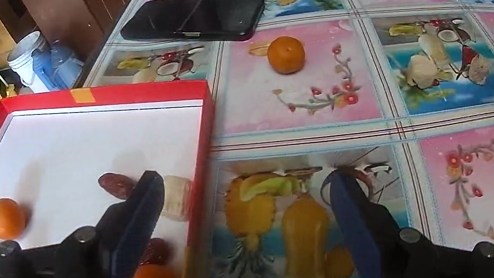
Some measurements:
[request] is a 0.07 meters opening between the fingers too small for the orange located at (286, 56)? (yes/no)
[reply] No
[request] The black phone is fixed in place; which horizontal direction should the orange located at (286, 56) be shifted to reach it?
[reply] Left
